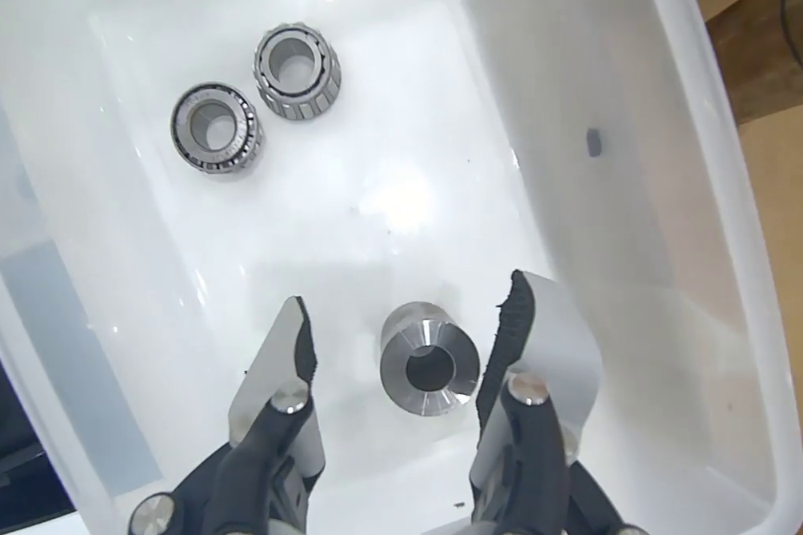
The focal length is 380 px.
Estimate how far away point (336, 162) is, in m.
0.181
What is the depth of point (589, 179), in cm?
13.8
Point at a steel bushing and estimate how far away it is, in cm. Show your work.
Position in the image: (305, 94)
Endpoints: (258, 84), (336, 58)
Size in pixels = sqrt((336 - 258)^2 + (84 - 58)^2) = 82 px
Physical size ≈ 3.6 cm
Distance = focal length * physical size / size in pixels = 380 * 3.6 / 82 = 16.7 cm
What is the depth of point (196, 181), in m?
0.180
